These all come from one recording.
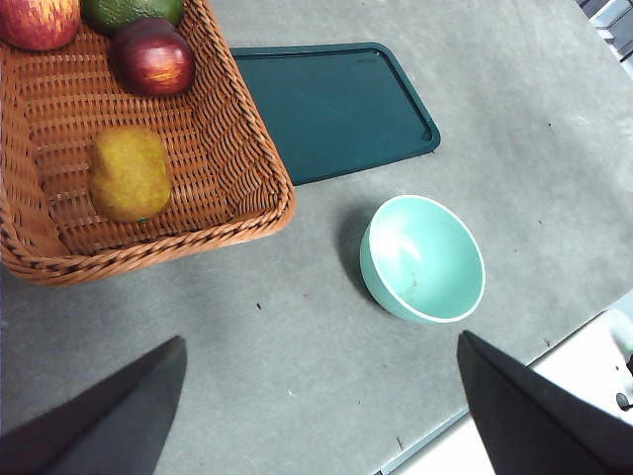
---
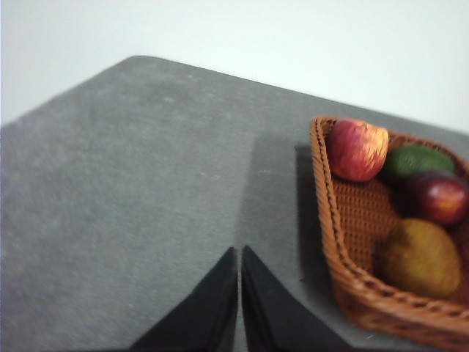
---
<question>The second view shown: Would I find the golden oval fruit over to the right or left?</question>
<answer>Right</answer>
